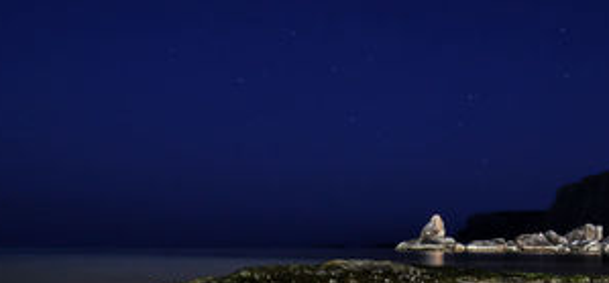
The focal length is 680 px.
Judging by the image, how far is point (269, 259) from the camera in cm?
6867

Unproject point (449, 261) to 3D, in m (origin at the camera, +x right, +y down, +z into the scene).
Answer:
(11.49, 9.56, 53.33)

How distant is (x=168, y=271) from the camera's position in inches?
1735

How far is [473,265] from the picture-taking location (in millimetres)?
44783

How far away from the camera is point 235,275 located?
23112mm

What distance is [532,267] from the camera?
41.4 metres

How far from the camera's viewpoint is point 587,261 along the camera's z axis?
157 feet

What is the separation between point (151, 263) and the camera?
5877 centimetres

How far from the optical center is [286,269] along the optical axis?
23.9 meters

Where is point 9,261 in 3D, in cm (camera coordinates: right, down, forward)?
(-2705, 1117, 6980)

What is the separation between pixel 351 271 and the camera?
23.7 m
